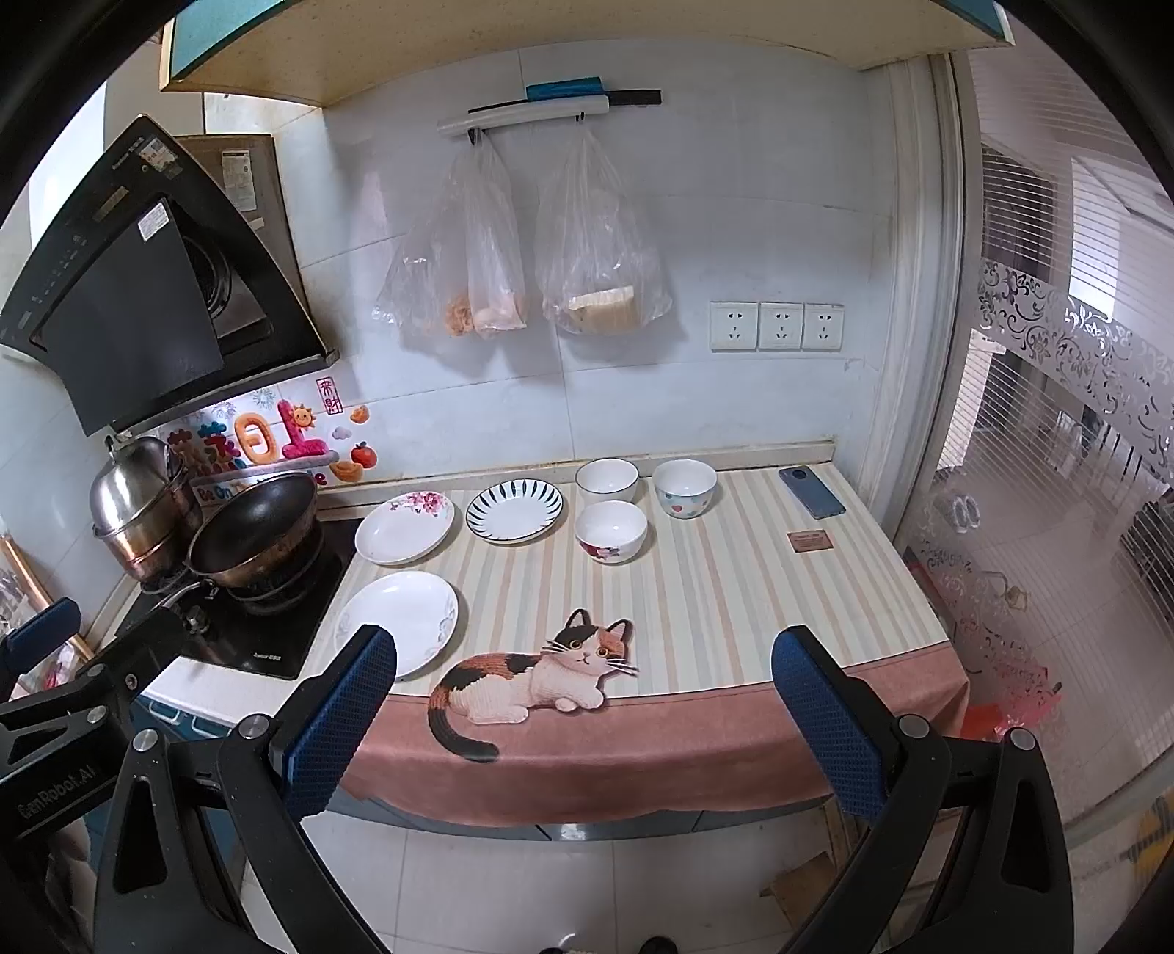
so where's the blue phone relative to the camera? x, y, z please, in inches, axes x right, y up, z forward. (15.7, 1.1, 30.3)
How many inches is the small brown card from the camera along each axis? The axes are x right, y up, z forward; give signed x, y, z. (13.6, -2.6, 26.1)
